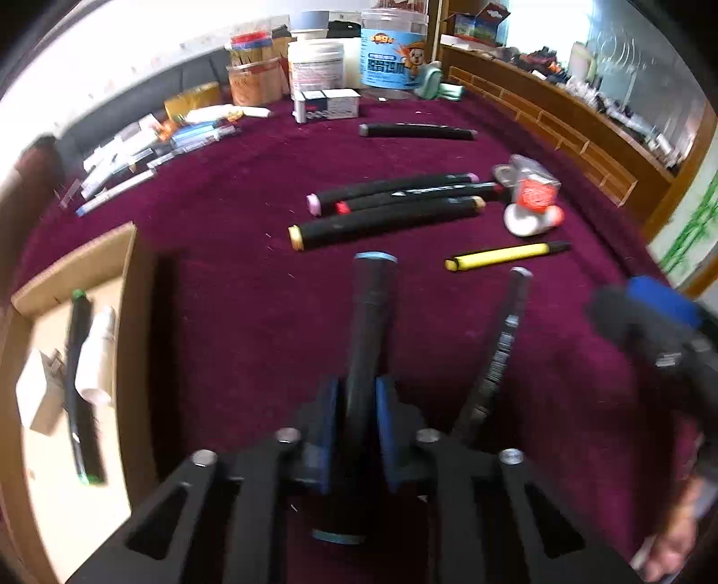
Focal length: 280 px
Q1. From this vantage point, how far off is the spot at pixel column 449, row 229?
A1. Approximately 18.9 cm

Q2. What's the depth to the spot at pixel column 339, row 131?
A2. Approximately 26.9 cm

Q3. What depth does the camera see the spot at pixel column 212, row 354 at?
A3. Approximately 13.6 cm

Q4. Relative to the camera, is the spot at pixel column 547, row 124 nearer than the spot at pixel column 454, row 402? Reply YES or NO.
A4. NO

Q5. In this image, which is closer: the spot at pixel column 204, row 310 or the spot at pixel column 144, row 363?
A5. The spot at pixel column 144, row 363

